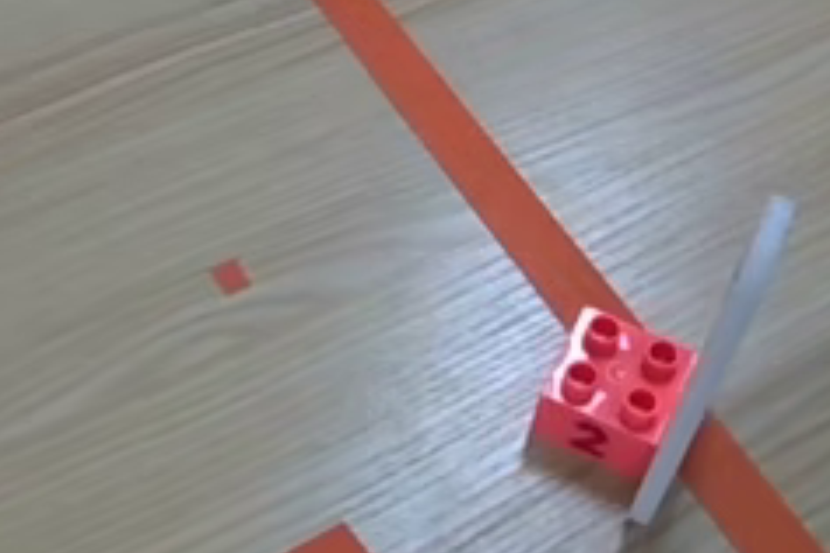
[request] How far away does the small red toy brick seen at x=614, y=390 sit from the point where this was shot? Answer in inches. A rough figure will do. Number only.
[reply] 14
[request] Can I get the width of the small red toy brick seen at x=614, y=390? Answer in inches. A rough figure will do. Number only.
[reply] 1
